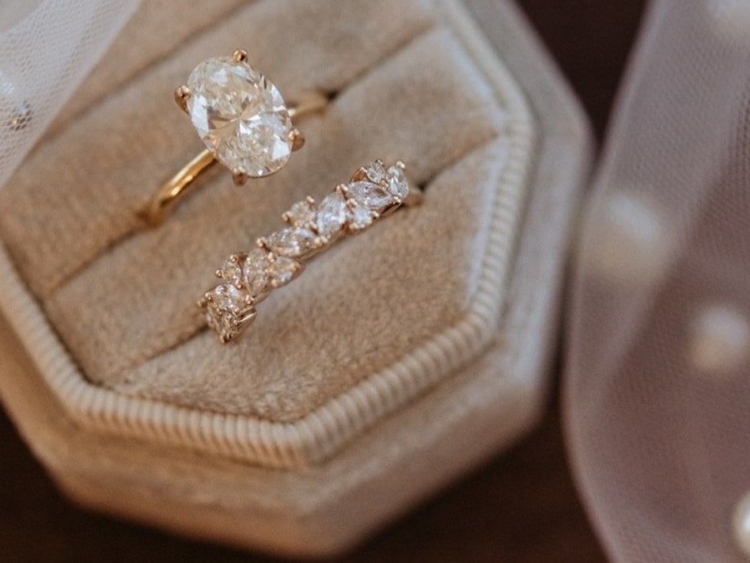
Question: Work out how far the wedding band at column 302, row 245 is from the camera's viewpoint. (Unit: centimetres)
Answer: Maybe 12.3 centimetres.

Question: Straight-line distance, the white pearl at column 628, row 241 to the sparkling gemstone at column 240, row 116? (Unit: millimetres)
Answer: It comes to 39 millimetres.

